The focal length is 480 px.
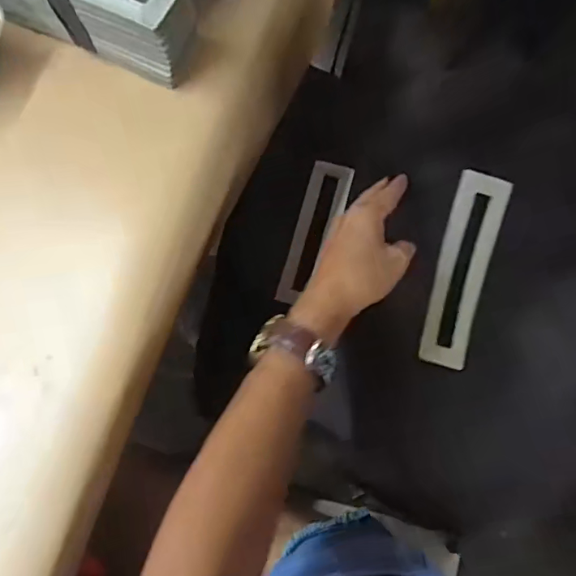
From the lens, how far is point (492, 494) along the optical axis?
1.295ft

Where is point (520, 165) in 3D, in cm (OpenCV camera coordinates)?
(22.6, -12.0, 49.4)

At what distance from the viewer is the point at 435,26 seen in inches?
20.49

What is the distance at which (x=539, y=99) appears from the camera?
18.90 inches

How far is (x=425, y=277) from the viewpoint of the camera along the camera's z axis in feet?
1.285

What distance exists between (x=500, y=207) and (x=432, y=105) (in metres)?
0.180

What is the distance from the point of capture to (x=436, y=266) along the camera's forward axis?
0.396 metres

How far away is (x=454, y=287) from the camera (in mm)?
399

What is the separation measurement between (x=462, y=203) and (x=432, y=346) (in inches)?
4.68

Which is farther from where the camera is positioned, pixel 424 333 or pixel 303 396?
pixel 424 333

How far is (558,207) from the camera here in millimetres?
472

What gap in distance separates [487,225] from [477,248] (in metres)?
0.020

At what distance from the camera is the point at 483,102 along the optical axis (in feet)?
1.669

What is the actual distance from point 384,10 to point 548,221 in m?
0.281

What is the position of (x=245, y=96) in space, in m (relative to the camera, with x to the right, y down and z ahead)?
(-0.034, -0.150, 0.377)

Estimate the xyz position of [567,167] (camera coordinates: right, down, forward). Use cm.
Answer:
(25.6, -11.0, 46.8)

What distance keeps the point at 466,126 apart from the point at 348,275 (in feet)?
0.981

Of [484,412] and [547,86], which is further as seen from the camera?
[547,86]

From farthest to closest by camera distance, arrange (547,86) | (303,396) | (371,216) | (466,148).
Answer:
(466,148) > (547,86) > (371,216) > (303,396)

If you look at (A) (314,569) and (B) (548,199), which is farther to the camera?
(B) (548,199)

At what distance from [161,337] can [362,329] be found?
166 mm

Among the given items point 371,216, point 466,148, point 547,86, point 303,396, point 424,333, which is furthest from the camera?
point 466,148

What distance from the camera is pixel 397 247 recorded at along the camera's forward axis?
13.23 inches
